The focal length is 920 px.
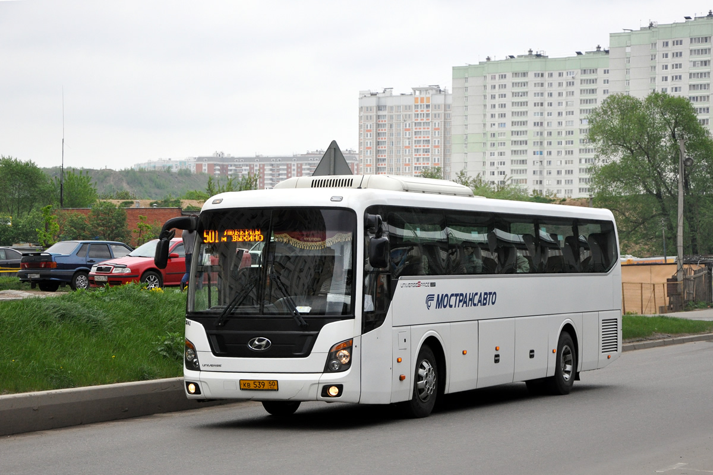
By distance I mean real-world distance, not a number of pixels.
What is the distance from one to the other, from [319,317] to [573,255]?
6.20 m

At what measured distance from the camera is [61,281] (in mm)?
26812

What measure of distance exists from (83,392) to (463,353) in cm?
461

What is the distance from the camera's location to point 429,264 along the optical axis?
1123 centimetres

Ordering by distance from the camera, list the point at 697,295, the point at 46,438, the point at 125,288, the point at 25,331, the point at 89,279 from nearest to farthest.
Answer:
the point at 46,438, the point at 25,331, the point at 125,288, the point at 89,279, the point at 697,295

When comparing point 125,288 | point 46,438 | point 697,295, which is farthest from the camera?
point 697,295

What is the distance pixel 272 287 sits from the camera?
394 inches

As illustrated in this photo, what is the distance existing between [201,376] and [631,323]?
18940mm

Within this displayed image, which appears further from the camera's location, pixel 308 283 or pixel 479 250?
pixel 479 250

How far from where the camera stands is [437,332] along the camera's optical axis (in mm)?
11148

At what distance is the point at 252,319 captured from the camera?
32.8 ft

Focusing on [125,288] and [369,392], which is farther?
[125,288]

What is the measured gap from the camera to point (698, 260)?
6309 cm

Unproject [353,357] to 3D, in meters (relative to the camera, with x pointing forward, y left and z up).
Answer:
(9.78, 0.03, -1.27)

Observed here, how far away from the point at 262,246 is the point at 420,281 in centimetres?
200

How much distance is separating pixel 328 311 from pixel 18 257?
105 ft

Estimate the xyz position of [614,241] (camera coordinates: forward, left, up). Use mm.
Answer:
(16062, -4475, -67)

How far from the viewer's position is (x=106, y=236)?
71.1 meters

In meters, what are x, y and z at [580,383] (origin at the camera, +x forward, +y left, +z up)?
(16.20, -3.92, -2.56)

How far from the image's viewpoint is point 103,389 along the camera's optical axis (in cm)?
1075

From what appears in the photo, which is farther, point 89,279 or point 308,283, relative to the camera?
point 89,279

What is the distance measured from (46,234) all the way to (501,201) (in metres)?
35.8

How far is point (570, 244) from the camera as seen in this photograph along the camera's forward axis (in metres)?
14.6
